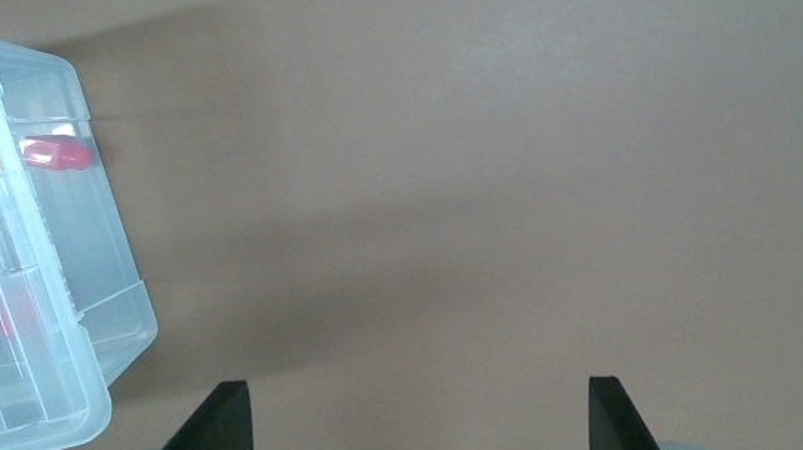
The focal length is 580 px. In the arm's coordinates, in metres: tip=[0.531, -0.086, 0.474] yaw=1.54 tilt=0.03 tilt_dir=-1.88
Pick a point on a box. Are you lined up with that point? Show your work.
Box: at (67, 317)
Where the gripper would land: (458, 187)
Offset right in the image ≈ -0.317 m
Offset up in the image ≈ -0.080 m
Image right, in the arm's axes = (cos(yaw), sin(yaw)) = (cos(1.54), sin(1.54)) = (0.031, 1.000)
Image up, in the arm's axes = (-sin(yaw), cos(yaw)) = (-1.000, 0.031)
Move = offset right × image right + offset up × image up = -0.317 × (0.031, 1.000) + (-0.080) × (-1.000, 0.031) = (0.070, -0.319) m
Goal = tip + move = (0.531, -0.086) + (0.070, -0.319) = (0.601, -0.405) m
Length of the move = √(0.070² + (-0.319)²) = 0.327 m
Lined up (within 0.02 m)? 0.327 ≥ 0.02, so no
